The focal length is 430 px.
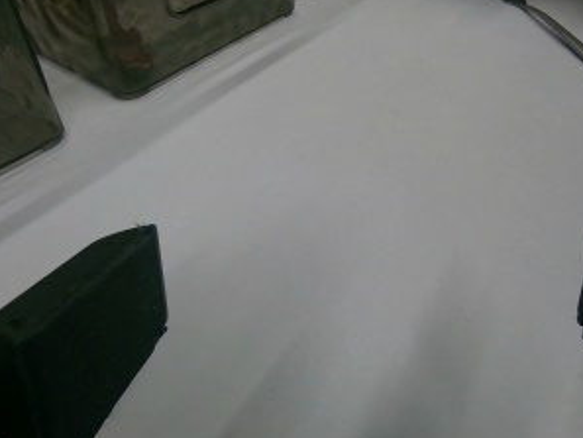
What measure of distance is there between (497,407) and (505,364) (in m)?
0.02

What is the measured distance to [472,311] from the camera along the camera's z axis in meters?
0.15

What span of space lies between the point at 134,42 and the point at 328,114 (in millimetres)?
99

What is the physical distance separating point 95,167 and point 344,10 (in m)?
0.22

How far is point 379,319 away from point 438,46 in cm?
21.8

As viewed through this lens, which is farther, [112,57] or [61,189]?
[112,57]

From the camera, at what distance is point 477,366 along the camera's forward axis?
137 mm

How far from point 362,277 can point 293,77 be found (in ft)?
0.46

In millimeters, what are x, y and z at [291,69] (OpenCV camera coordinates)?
(1, -88, 252)

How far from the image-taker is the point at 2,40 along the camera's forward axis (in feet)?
0.53

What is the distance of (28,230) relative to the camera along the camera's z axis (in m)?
0.17

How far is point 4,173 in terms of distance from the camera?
0.19 meters

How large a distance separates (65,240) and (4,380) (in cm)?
11.6

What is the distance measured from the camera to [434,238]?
0.17 meters

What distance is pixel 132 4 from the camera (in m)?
0.20

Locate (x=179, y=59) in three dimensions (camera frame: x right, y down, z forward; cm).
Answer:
(-5.9, -8.5, 23.3)

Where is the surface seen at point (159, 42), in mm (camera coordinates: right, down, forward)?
(-65, -88, 217)

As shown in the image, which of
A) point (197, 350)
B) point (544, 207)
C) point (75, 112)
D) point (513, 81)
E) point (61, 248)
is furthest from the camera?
point (513, 81)

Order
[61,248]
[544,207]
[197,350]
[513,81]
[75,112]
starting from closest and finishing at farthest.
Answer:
[197,350]
[61,248]
[544,207]
[75,112]
[513,81]

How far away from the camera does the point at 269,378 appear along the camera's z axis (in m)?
0.13

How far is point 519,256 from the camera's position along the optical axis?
16.8 centimetres

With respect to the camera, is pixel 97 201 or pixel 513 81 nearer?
pixel 97 201

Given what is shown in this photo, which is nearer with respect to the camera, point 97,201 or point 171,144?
point 97,201
